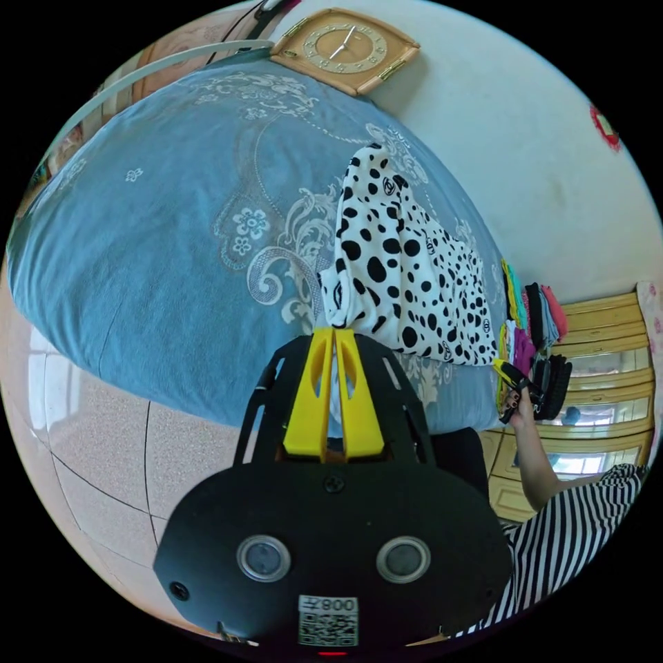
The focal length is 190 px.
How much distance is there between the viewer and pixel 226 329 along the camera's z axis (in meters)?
0.17

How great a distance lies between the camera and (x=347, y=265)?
0.22 meters

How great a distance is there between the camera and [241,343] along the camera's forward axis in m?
0.17

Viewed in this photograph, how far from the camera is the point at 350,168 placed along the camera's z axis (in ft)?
0.77

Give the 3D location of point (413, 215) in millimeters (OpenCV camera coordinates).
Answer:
(165, -255, 342)

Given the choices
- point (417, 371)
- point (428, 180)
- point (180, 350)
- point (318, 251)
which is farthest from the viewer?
point (428, 180)

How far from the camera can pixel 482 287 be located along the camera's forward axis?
59.2 centimetres

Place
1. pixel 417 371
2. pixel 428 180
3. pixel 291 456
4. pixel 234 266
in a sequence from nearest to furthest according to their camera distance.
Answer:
pixel 291 456 → pixel 234 266 → pixel 417 371 → pixel 428 180

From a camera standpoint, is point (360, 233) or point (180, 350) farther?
point (360, 233)

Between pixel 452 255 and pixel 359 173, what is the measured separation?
336 mm

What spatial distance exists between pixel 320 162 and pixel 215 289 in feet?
0.89

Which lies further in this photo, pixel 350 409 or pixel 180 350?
pixel 180 350

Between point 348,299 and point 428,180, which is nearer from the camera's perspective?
point 348,299

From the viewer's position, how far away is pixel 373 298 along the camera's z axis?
24.6 cm

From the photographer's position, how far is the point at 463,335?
42.9cm

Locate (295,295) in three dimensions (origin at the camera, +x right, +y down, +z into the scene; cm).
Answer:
(-4.3, -4.5, 20.5)

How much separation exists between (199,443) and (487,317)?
1105 mm

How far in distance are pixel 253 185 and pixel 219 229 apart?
8.1 centimetres

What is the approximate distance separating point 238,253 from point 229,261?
0.53 inches

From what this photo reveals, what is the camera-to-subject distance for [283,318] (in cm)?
19.5

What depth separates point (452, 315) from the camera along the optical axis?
403 millimetres

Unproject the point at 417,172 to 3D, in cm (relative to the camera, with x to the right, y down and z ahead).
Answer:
(25.0, -50.0, 42.8)

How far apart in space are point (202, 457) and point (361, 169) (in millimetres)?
983
